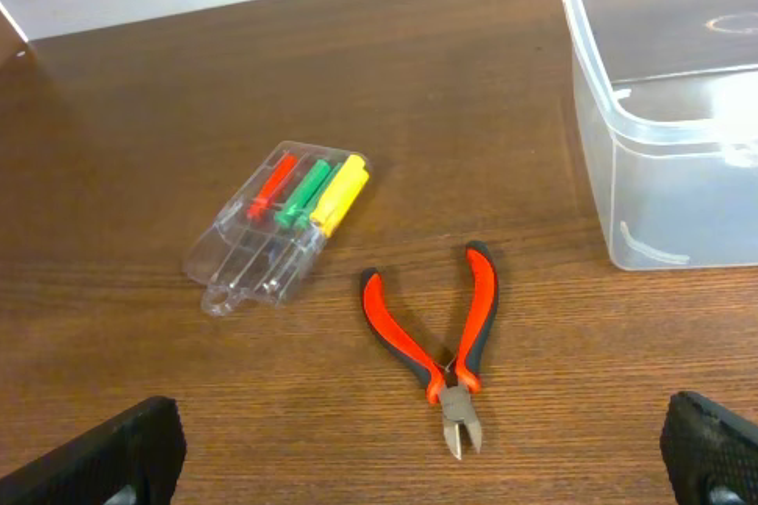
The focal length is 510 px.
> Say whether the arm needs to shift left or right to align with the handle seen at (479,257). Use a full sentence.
With the gripper as reference, the handle seen at (479,257) sits to the right.
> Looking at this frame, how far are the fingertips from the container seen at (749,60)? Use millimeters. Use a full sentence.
The container seen at (749,60) lies roughly 345 millimeters from the fingertips.
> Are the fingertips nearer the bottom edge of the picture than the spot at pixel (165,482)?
No.
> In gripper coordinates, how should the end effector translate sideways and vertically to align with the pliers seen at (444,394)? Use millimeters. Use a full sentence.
The gripper should go 9 millimeters to the right and 84 millimeters down.
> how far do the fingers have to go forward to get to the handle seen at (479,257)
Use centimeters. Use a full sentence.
Ignoring sideways offset, the handle seen at (479,257) is ahead of the fingertips along the gripper's axis by 16.2 centimeters.
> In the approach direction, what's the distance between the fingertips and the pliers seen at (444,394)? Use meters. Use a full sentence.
The forward distance from the fingertips along the tool axis to the pliers seen at (444,394) is 0.098 meters.
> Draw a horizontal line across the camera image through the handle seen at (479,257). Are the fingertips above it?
No.
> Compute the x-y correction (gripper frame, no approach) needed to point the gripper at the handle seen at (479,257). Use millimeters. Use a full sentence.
The gripper should go 28 millimeters to the right and 50 millimeters down.
